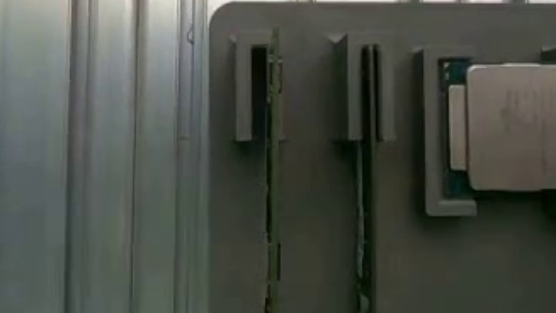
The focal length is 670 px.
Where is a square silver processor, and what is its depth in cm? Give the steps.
Position in the image: (522, 106)
Opposite edges: (521, 65), (521, 191)
Span in pixels = 191 - 65 = 126 px
Physical span ~ 4.2 cm
Distance from the camera = focal length * physical span / span in pixels = 670 * 4.2 / 126 = 22.3 cm
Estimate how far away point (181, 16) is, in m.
0.245
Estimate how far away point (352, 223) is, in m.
0.234
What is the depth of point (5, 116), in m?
0.241
